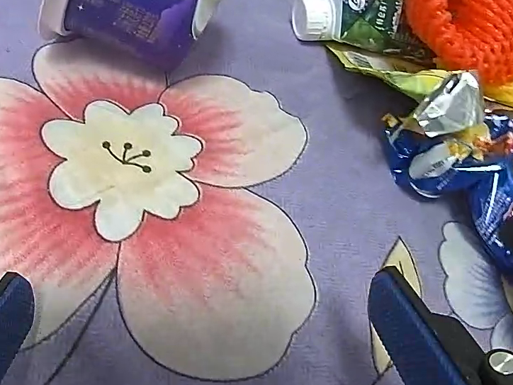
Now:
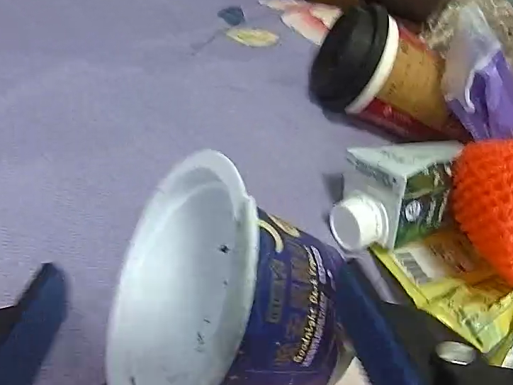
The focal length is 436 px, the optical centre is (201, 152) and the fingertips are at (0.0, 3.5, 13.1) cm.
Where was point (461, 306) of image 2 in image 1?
[391, 76]
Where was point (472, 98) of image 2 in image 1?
out of view
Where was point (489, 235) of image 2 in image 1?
[425, 20]
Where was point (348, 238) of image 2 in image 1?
[301, 28]
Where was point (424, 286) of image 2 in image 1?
[364, 68]
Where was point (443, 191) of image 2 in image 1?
out of view
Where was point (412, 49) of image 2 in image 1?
out of view
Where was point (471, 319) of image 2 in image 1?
[394, 76]
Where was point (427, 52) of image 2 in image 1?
out of view
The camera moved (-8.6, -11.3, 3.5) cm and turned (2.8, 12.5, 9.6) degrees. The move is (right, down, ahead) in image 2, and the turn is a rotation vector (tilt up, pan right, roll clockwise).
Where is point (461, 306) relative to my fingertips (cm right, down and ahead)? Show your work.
Match in image 1: (391, 76)
Lens distortion: too large to triangulate
Depth ≈ 17.6 cm
Right of the camera ≈ 12.7 cm
Down from the camera ≈ 7.6 cm
Offset = (right, down, depth) − fingertips = (12.7, 7.6, 17.6) − (0.0, 3.5, 13.1) = (12.7, 4.1, 4.5) cm
Between the fingers? no
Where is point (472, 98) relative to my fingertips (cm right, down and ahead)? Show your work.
Match in image 1: out of view, so can't triangulate
Depth ≈ 24.1 cm
Right of the camera ≈ 17.5 cm
Down from the camera ≈ -3.5 cm
Offset = (right, down, depth) − fingertips = (17.5, -3.5, 24.1) − (0.0, 3.5, 13.1) = (17.5, -7.0, 11.0) cm
Between the fingers? no
